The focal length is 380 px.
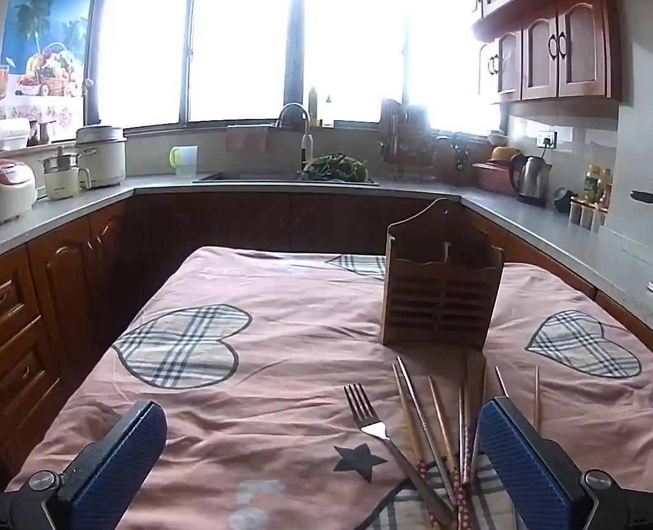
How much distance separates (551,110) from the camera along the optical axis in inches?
56.85

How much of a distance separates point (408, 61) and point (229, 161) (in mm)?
1212

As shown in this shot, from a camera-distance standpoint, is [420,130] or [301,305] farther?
[420,130]

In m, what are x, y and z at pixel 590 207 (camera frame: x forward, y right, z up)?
(1.093, 0.930, 0.221)

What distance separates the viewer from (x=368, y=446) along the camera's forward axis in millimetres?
302

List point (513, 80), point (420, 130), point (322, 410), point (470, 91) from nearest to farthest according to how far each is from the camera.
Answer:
1. point (322, 410)
2. point (513, 80)
3. point (420, 130)
4. point (470, 91)

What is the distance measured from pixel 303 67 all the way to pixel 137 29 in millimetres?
1141

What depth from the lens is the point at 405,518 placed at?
0.763 ft

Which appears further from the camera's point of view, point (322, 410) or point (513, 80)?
point (513, 80)

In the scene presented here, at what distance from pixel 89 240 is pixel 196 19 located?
1.616 meters

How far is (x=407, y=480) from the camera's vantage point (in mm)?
268

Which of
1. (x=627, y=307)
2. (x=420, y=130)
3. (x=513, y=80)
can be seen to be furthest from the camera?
(x=420, y=130)

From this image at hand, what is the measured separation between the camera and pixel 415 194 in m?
1.516

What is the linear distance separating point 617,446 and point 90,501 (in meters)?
0.431

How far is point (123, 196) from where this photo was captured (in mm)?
1409

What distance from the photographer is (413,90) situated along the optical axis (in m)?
2.074

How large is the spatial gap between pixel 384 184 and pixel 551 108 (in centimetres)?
88.1

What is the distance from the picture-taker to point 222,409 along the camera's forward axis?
13.22 inches

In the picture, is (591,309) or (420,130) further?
(420,130)

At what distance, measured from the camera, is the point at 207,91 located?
2.064m

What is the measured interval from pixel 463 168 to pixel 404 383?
1.716m

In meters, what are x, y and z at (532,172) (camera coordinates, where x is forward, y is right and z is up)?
(1.494, 0.926, 0.432)

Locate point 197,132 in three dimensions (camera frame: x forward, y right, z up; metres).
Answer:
(1.954, -0.716, 0.755)
